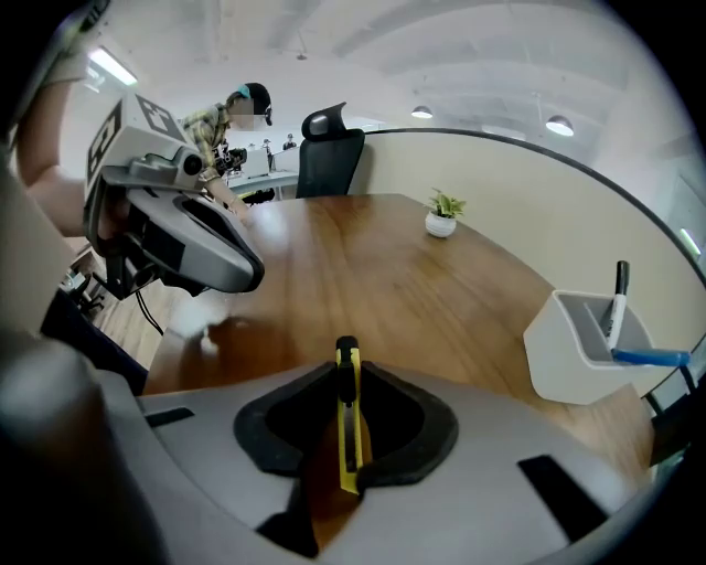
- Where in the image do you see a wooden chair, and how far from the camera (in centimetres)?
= Not visible.
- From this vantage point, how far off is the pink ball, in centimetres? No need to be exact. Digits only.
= Pink ball not visible.
